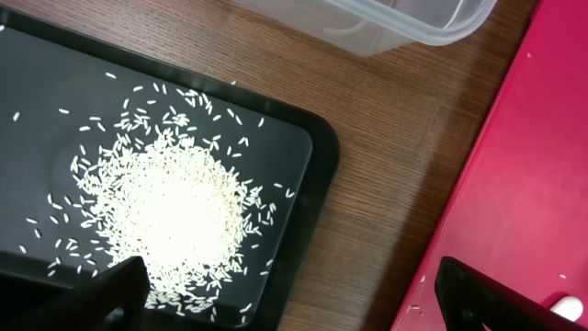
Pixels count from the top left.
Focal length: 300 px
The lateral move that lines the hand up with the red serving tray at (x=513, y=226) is 18.0 cm right.
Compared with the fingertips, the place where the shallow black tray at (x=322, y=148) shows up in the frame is higher.
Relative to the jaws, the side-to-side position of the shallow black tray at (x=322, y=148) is 2.0 cm right.
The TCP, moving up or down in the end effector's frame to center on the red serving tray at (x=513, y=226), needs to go 7.9 cm down.
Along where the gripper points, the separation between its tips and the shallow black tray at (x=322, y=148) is 12.7 cm.
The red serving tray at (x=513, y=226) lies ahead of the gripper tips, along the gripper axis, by 12.6 cm.
